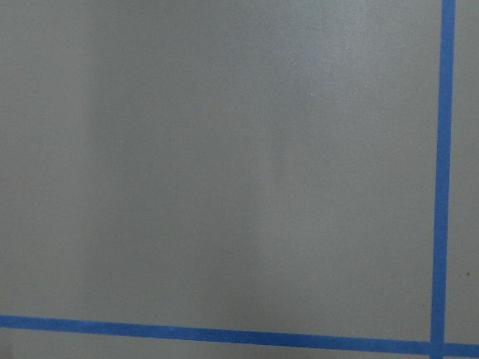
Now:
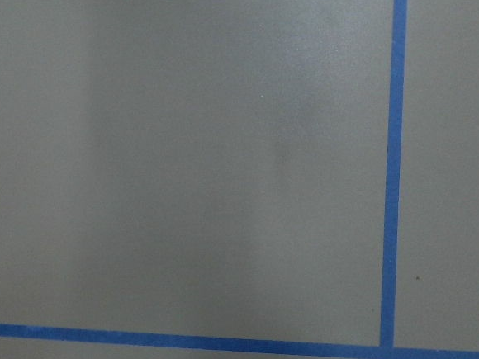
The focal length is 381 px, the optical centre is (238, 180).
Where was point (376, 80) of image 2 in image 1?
[425, 77]
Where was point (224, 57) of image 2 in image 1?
[272, 56]
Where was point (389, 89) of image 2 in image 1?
[438, 86]
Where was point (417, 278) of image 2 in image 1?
[468, 274]
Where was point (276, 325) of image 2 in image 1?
[326, 321]
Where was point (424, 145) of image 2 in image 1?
[474, 142]
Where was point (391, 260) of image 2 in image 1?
[442, 256]
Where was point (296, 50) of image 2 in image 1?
[344, 49]
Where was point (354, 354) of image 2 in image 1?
[405, 349]
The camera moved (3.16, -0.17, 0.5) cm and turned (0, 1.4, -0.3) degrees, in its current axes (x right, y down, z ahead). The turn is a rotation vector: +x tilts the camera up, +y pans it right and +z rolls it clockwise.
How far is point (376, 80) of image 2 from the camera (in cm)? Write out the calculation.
Match in image 1: (425, 77)
Lens distortion: small
With the camera's turn undone = (425, 77) rotated by (0, -1.4, 0.3) degrees = (414, 79)
Disparity in x = 414 - 376 = 38 px
Pixels from centre = 414 - 238 = 176 px
Depth = (focal length * move right - pixels from centre * move ahead) / disparity = (381 * 3.16 - 176 * 0.5) / 38 = (1203.96 - 88) / 38 = 1115.96 / 38 = 29.4 cm
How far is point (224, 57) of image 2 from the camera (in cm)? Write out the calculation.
Match in image 1: (272, 56)
Lens distortion: small
With the camera's turn undone = (272, 56) rotated by (0, -1.4, 0.3) degrees = (263, 56)
Disparity in x = 263 - 224 = 39 px
Pixels from centre = 263 - 238 = 25 px
Depth = (focal length * move right - pixels from centre * move ahead) / disparity = (381 * 3.16 - 25 * 0.5) / 39 = (1203.96 - 12.5) / 39 = 1191.46 / 39 = 30.6 cm
